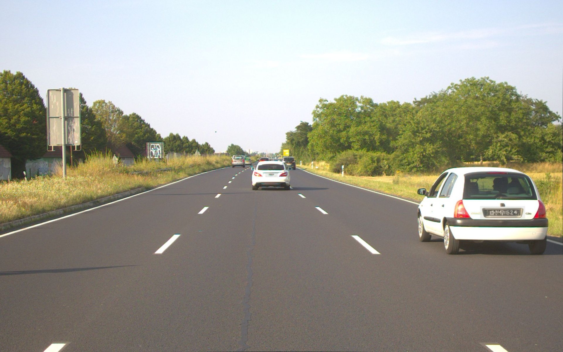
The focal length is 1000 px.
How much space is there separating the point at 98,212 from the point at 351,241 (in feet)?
37.8

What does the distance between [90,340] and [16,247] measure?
9149 millimetres

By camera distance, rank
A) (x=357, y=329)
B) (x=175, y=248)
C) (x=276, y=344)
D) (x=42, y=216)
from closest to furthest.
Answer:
(x=276, y=344) < (x=357, y=329) < (x=175, y=248) < (x=42, y=216)

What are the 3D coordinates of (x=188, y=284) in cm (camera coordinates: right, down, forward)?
(-113, 138, 1246)

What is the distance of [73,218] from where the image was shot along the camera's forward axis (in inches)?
1014

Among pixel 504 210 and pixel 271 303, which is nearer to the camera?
pixel 271 303

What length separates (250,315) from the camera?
32.5 ft

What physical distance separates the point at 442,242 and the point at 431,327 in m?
8.60

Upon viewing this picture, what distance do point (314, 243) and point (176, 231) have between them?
384cm

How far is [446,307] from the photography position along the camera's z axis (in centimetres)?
1053

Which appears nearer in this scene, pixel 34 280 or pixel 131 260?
pixel 34 280

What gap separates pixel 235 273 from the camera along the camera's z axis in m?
13.6

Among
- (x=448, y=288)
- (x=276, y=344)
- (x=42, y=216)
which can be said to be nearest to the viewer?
(x=276, y=344)

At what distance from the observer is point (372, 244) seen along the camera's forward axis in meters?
18.2

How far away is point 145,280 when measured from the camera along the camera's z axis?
12.7 m

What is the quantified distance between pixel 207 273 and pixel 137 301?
111 inches

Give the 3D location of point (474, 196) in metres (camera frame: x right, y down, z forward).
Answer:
(2.98, 0.37, 15.35)

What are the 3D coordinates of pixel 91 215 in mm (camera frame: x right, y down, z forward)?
(-5022, 1148, 26821)

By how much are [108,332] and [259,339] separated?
1.39 m

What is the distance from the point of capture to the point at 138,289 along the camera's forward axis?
11.9 metres

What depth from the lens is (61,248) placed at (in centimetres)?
1654

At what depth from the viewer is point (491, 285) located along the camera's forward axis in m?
12.5

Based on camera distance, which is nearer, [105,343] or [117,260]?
[105,343]
